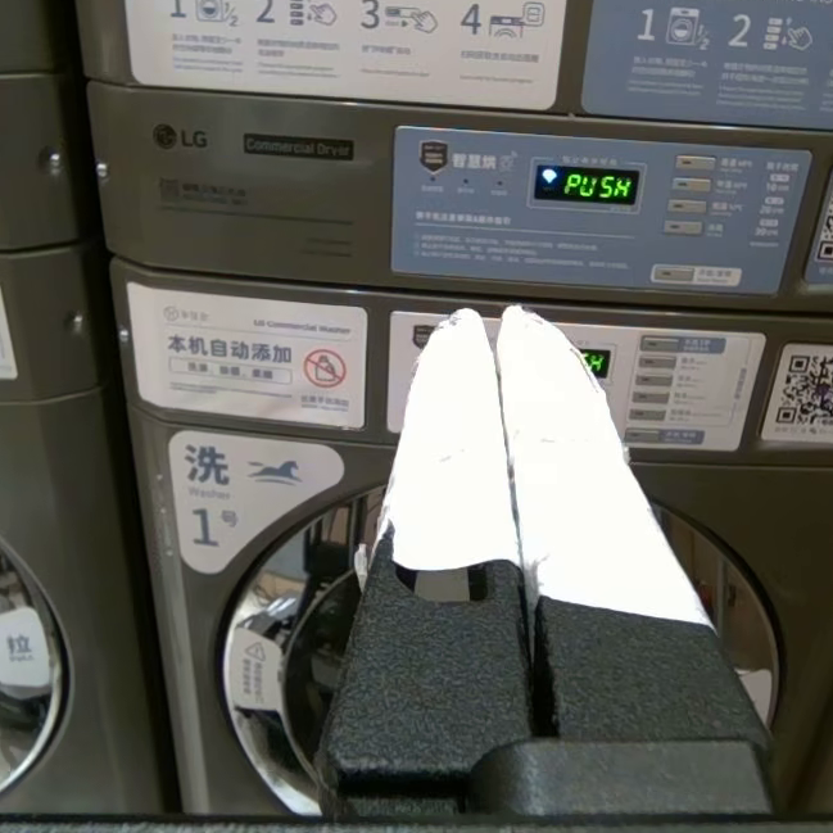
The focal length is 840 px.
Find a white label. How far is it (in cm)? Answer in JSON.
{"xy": [263, 13], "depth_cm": 53.3}
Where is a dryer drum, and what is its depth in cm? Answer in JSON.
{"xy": [298, 593], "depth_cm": 76.0}
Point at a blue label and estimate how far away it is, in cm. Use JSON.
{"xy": [772, 45], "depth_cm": 52.6}
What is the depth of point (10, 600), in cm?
80.7
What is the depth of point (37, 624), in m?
0.822
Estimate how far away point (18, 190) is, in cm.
62.9
